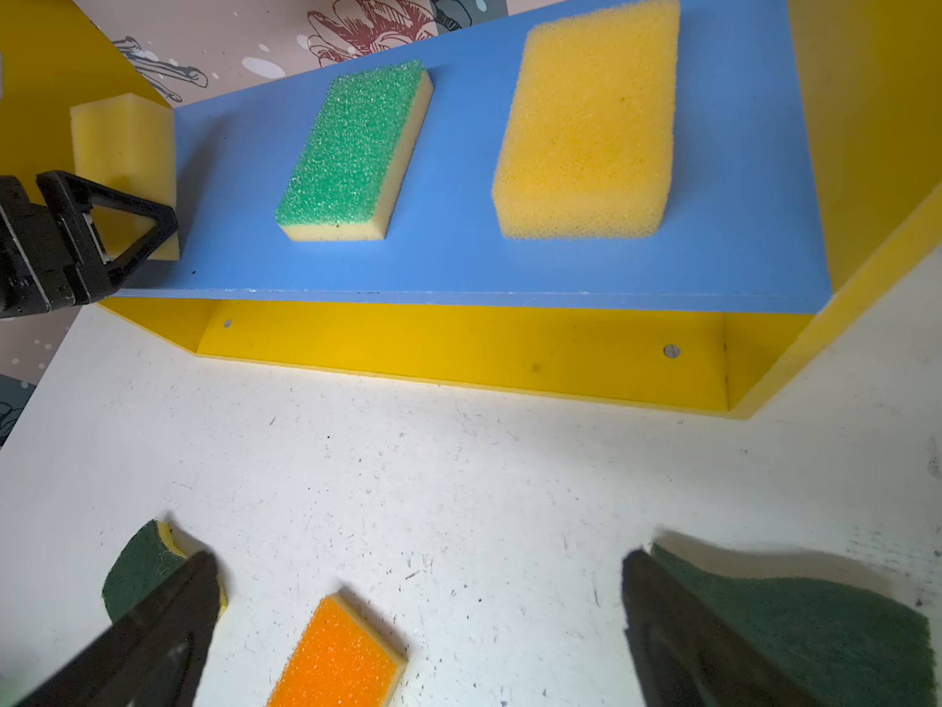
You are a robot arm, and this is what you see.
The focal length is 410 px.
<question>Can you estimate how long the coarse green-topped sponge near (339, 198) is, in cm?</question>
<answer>11.6cm</answer>
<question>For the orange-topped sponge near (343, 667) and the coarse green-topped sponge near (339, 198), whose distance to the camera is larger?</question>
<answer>the orange-topped sponge</answer>
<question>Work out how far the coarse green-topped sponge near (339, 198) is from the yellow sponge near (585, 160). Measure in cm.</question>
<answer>12.8cm</answer>
